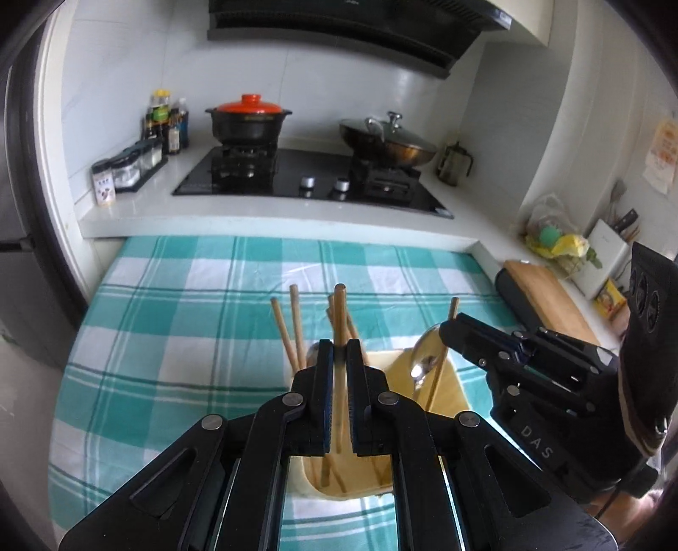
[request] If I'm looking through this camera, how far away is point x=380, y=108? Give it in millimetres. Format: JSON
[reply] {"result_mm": 866}
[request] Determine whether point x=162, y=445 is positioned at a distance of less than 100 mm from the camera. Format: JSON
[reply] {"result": false}
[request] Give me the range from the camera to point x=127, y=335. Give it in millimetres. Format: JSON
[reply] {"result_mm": 300}
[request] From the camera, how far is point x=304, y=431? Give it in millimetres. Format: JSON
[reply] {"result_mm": 72}
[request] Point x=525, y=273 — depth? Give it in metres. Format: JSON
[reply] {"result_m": 0.522}
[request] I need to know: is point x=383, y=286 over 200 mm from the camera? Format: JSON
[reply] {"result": true}
